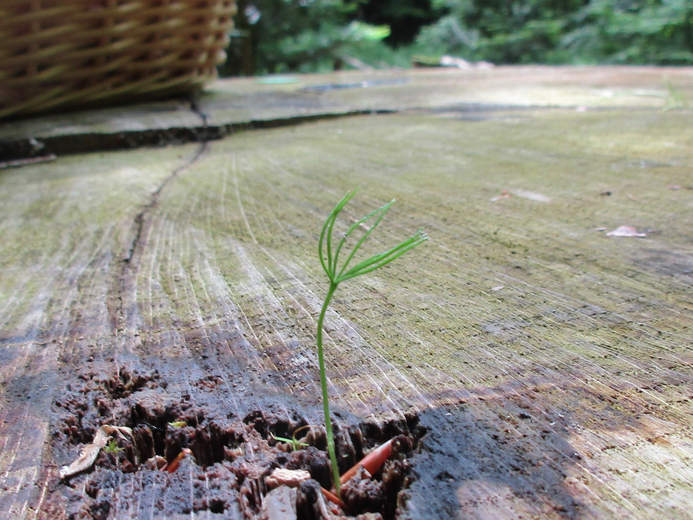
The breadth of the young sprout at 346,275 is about 23 mm.
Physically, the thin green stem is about 40 mm in length.
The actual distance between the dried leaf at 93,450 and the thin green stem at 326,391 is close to 48 mm.
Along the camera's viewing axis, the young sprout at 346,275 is 213 mm out.
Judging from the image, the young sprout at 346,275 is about 64 mm long.
